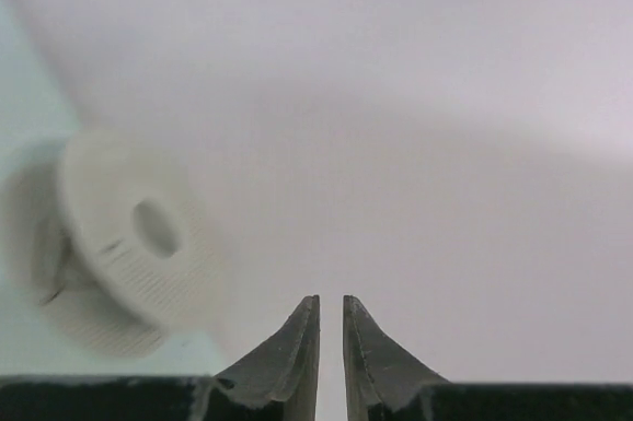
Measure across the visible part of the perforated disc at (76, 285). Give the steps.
Physical size ≈ 16.9 cm
Endpoints: (15, 172), (114, 355)
Size in the image = √((114 − 15)² + (355 − 172)²) = 208 px
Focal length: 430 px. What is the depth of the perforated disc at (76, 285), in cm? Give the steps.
Distance from the camera = focal length × physical size / size in the image = 430 × 16.9 / 208 = 34.9 cm
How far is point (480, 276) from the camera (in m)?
0.475
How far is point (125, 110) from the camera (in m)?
0.458
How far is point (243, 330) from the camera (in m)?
0.510
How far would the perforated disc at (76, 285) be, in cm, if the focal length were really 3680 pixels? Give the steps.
Distance from the camera = focal length × physical size / size in the image = 3680 × 16.9 / 208 = 299.0 cm
